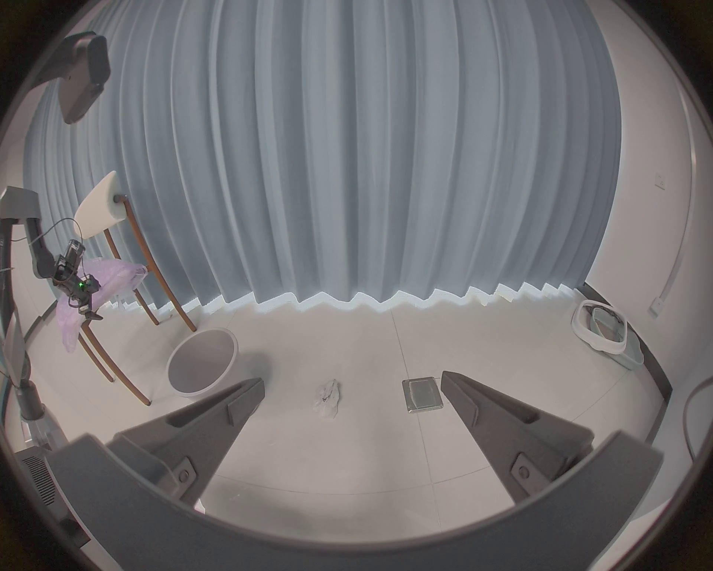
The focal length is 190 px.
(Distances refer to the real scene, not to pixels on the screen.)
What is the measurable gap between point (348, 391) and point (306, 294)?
50.5 centimetres

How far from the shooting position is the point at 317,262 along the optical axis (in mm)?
883

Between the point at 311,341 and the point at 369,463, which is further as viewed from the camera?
the point at 311,341

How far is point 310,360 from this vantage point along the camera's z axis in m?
0.681

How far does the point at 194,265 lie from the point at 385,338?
0.989 m

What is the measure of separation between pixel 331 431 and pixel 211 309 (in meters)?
0.904

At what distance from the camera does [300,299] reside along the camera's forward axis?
0.909 m

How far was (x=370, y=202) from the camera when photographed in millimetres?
680

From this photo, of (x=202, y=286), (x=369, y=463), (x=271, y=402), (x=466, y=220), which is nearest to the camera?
(x=369, y=463)

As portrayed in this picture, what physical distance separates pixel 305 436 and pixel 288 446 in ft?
0.189

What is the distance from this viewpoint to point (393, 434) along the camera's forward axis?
1.511 ft

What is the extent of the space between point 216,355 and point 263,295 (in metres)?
0.422

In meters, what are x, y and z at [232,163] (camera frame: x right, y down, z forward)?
(-0.442, -0.442, 0.544)

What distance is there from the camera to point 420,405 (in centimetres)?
52.8

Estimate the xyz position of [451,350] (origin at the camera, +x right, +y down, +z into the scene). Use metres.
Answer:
(0.382, 0.252, 0.689)

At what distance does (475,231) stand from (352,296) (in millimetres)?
625

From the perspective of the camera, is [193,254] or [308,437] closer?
[308,437]

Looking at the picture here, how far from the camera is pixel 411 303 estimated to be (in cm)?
92.3

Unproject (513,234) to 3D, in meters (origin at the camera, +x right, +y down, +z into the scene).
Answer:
(0.691, -0.227, 0.673)

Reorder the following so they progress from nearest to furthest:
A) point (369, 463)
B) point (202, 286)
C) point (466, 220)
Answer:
point (369, 463)
point (466, 220)
point (202, 286)

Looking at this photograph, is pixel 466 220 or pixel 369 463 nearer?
pixel 369 463

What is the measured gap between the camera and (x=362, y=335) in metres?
0.774

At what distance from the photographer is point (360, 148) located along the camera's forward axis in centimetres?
57.3
